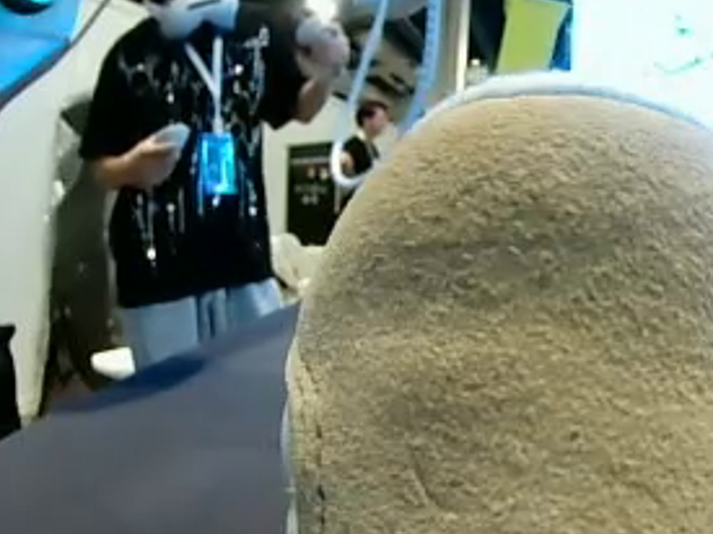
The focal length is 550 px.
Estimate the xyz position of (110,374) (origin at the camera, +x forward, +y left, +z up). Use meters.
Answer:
(1.829, 0.923, -0.334)

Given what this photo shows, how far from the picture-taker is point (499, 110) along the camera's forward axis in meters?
0.067

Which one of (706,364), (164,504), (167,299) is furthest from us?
(167,299)

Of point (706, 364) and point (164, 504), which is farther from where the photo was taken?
point (164, 504)

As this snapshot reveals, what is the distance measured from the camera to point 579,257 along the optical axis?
0.059 m

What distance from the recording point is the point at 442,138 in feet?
0.225

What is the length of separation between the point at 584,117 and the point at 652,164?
1.0 cm

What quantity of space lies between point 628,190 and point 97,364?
2.160m

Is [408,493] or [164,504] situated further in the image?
[164,504]

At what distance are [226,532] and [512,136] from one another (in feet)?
0.610

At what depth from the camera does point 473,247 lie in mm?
63

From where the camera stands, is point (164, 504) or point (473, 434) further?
point (164, 504)

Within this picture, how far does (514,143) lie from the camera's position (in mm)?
63

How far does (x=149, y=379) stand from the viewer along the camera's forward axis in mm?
409

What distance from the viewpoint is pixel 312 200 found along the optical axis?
515.7cm

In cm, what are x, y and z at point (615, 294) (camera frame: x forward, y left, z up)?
(5.7, -2.9, -0.3)

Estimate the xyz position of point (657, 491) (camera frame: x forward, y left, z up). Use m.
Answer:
(0.050, -0.032, -0.025)

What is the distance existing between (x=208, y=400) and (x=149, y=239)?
77.8 cm

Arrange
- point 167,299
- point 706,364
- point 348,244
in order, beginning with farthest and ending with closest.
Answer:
point 167,299, point 348,244, point 706,364

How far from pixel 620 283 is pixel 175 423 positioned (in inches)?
12.09

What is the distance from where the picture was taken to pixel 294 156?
208.04 inches

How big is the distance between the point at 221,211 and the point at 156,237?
146 millimetres

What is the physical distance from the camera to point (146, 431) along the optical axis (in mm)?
301
